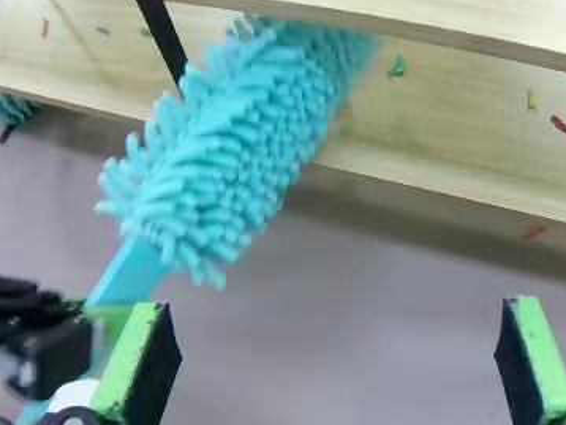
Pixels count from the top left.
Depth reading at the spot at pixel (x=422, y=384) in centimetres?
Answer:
53.3 centimeters
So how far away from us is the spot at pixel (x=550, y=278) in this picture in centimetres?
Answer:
55.4 centimeters
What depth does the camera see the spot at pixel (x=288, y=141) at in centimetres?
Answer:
37.3 centimeters
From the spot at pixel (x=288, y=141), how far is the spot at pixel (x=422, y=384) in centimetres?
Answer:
30.0 centimeters
